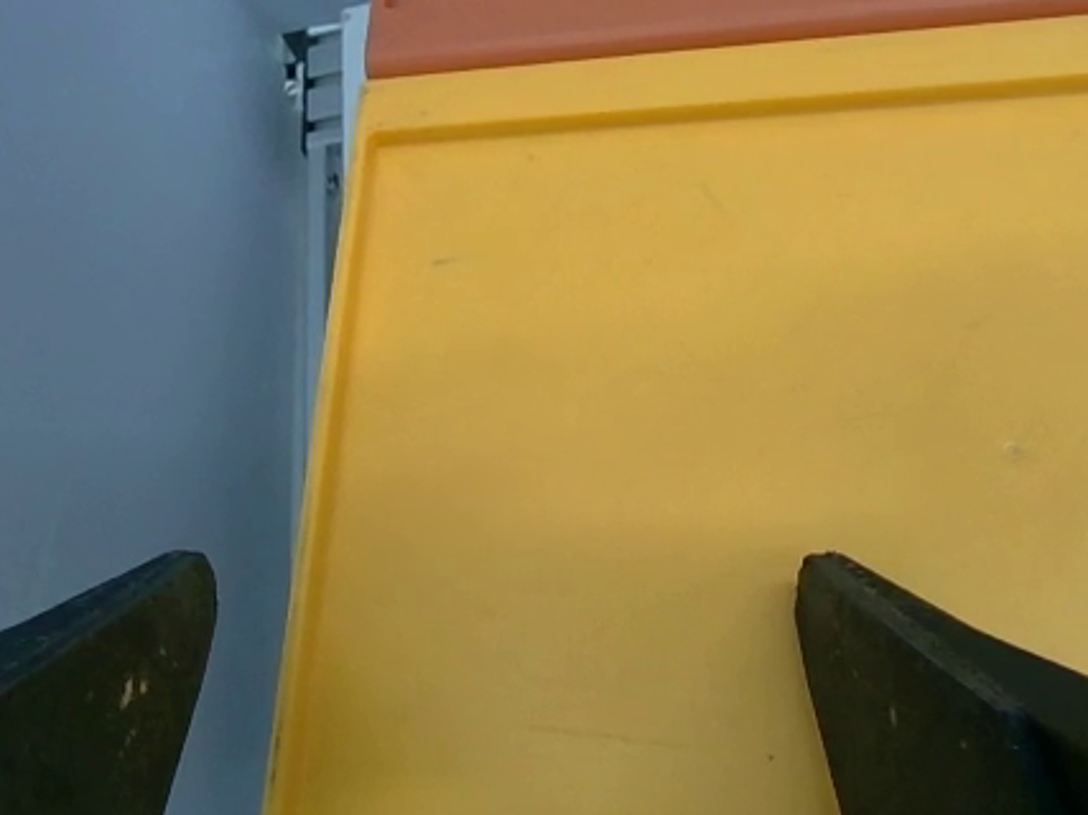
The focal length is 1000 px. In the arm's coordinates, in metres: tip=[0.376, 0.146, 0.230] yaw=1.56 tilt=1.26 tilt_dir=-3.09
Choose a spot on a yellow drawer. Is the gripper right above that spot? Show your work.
Yellow drawer: pixel (793, 431)
Where the gripper would land: (523, 598)
Offset right in the picture ≈ 0.045 m
Offset up in the picture ≈ 0.024 m
Picture right, in the arm's axes = (cos(yaw), sin(yaw)) = (cos(1.56), sin(1.56)) = (0.011, 1.000)
Picture up, in the arm's axes = (-sin(yaw), cos(yaw)) = (-1.000, 0.011)
Move = offset right × picture right + offset up × picture up = 0.045 × (0.011, 1.000) + 0.024 × (-1.000, 0.011) = (-0.024, 0.045) m
Goal = tip + move = (0.376, 0.146) + (-0.024, 0.045) = (0.352, 0.191) m
Distance to move = √((-0.024)² + 0.045²) = 0.051 m
Lined up (within 0.02 m)? 0.051 ≥ 0.02, so no
